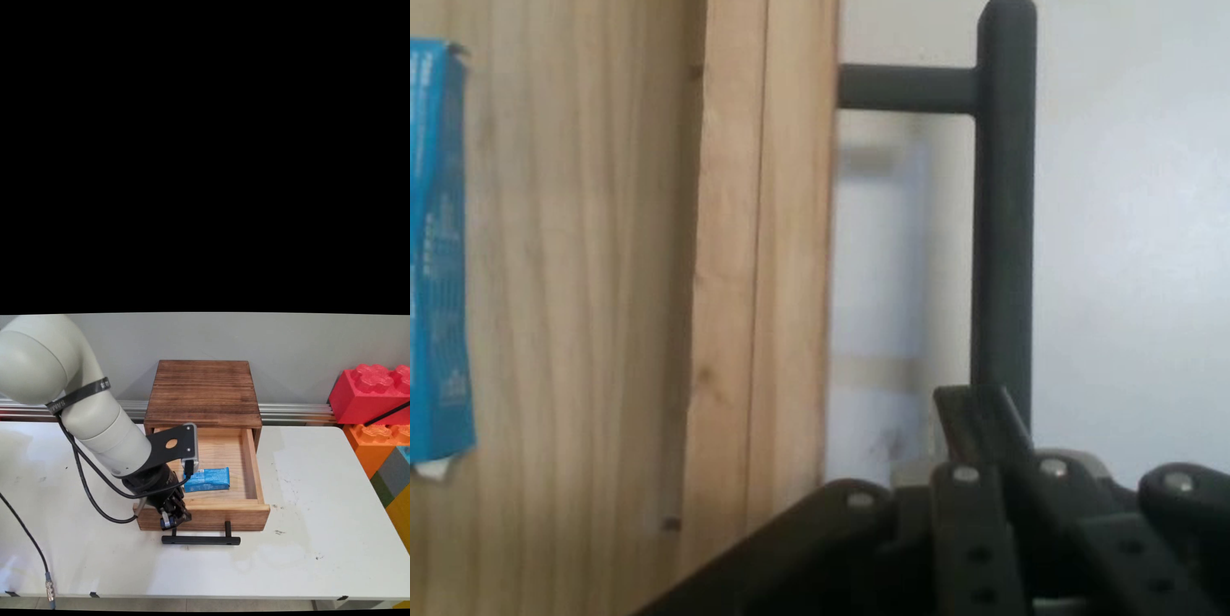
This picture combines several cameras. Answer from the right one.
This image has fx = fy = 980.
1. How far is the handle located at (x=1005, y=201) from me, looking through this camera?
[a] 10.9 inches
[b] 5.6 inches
a
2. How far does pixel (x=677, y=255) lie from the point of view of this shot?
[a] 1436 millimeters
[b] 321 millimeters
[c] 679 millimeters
b
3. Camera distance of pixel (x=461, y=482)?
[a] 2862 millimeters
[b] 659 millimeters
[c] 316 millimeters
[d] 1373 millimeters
c
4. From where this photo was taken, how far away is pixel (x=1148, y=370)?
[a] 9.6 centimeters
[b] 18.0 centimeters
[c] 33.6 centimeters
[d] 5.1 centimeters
c
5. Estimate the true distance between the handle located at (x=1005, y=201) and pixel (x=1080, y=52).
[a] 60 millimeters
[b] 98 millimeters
b
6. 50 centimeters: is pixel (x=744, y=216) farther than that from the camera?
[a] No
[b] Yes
a
